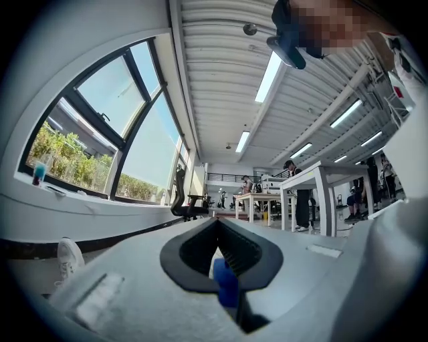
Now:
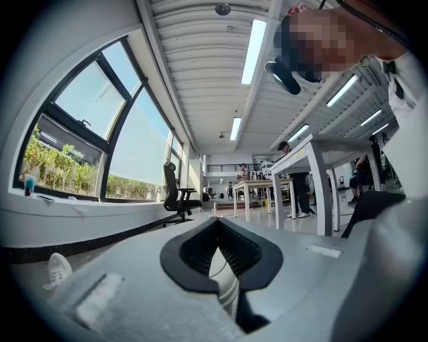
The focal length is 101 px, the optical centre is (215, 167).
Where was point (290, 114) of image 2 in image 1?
[295, 132]
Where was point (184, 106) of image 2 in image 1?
[196, 115]
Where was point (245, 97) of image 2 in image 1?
[255, 113]
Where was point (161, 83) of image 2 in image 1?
[179, 90]
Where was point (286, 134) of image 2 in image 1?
[289, 151]
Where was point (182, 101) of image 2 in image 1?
[196, 110]
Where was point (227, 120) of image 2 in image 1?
[236, 133]
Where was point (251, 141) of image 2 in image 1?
[254, 155]
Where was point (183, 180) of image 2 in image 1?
[186, 185]
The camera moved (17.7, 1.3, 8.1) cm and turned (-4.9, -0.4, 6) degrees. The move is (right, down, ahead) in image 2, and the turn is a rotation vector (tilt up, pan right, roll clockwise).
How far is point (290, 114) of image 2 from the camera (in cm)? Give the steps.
In image 1: (295, 132)
Lens distortion: too large to triangulate
Depth by eye ≈ 263.4 cm
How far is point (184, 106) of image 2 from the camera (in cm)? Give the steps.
In image 1: (196, 115)
Lens distortion: too large to triangulate
Depth by eye ≈ 249.8 cm
